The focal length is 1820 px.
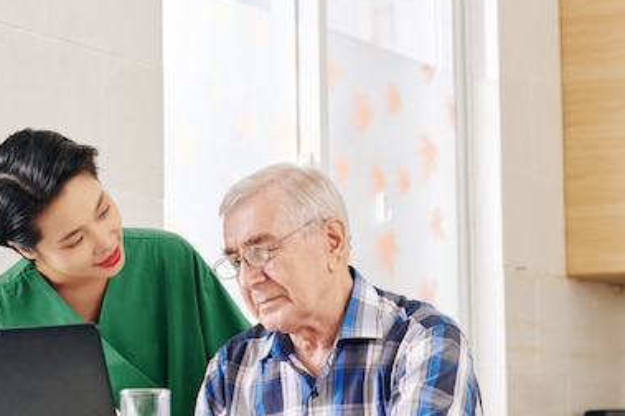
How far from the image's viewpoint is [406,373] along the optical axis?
2582 mm

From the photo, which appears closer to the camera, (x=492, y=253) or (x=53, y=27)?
(x=53, y=27)

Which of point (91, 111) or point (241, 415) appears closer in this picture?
point (241, 415)

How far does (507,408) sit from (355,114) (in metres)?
0.89

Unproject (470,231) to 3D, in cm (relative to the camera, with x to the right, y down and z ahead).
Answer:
(42, 6, 484)

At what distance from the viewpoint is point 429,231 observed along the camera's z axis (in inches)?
186

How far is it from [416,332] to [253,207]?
300mm

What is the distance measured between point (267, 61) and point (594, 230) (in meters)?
1.36

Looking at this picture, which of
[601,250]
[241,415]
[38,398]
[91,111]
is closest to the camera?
[38,398]

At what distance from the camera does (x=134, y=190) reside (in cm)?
339

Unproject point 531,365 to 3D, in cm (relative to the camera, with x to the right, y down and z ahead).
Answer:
(59, 42, 487)

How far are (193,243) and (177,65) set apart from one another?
1.20 ft

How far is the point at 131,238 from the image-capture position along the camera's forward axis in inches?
119

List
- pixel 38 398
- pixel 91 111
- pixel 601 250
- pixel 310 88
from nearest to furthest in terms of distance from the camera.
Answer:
pixel 38 398 → pixel 91 111 → pixel 310 88 → pixel 601 250

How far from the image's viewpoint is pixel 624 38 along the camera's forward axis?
16.6 feet

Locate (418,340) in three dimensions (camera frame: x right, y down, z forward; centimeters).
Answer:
(15, 19, 261)

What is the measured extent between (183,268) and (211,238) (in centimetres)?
76

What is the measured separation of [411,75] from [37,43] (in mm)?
1649

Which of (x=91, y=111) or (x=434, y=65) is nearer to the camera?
(x=91, y=111)

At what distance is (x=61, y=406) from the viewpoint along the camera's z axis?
2.14 metres

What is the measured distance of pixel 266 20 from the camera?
4.11 m

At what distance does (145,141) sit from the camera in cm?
344

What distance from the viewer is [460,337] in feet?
8.53
